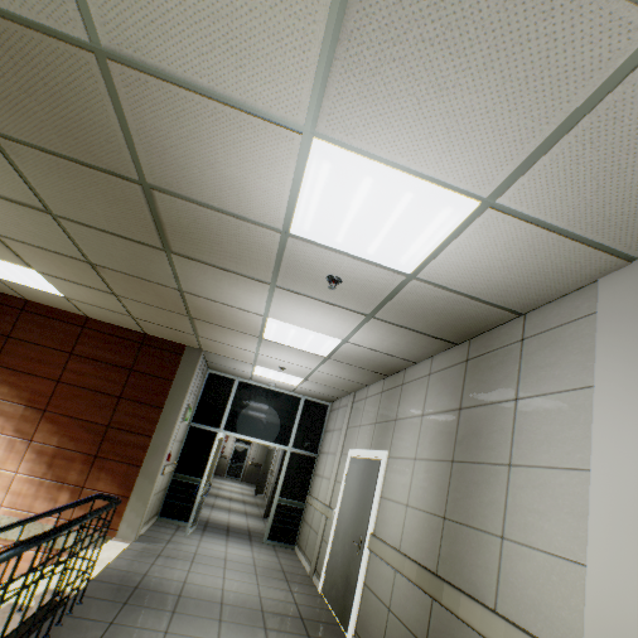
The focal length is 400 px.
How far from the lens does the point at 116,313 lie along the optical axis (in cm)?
656

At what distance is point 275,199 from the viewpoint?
2642mm

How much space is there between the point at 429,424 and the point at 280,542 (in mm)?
6053

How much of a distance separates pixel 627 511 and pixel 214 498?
1371 centimetres

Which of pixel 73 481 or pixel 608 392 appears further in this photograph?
pixel 73 481

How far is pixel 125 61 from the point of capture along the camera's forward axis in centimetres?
198

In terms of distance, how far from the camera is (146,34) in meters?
1.81

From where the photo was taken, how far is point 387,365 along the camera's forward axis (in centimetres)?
546

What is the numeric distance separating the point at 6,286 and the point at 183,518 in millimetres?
5416

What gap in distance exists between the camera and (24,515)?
6.29m

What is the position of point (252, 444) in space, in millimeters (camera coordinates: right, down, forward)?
(-3949, 7653, 24293)

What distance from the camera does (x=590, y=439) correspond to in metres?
2.19

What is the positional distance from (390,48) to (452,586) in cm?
339

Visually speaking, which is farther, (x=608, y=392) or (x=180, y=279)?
(x=180, y=279)

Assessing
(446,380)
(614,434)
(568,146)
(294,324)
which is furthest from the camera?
(294,324)

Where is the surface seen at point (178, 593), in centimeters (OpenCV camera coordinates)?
(-167, 328, 473)

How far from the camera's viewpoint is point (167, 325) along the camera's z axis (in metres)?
6.51

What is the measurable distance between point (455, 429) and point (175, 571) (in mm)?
4431

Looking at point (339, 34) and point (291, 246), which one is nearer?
point (339, 34)

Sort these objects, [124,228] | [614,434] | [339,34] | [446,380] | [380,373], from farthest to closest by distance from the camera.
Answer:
[380,373] → [446,380] → [124,228] → [614,434] → [339,34]

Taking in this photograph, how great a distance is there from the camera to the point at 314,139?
82.3 inches

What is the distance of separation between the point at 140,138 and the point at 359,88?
1.38 meters

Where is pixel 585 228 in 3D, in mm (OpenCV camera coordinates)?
(1439, -481, 2131)
